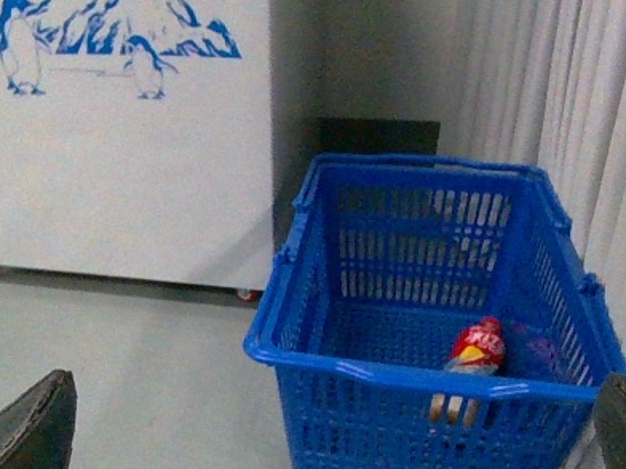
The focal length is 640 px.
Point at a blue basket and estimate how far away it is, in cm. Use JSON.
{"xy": [408, 246], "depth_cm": 90.3}
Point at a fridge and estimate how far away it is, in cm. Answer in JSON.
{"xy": [109, 37], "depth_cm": 77.6}
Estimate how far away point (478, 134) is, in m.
1.102
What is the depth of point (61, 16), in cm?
77.2
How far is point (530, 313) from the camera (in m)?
0.740
